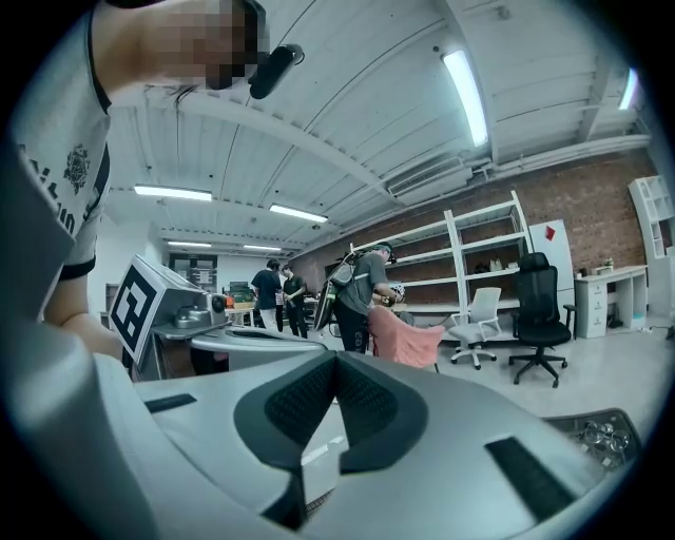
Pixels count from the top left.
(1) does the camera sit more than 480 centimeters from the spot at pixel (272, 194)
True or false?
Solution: false
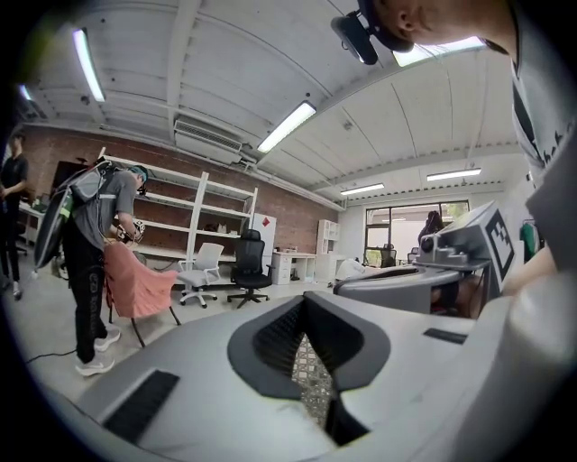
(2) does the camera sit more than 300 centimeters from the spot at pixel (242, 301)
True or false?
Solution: false
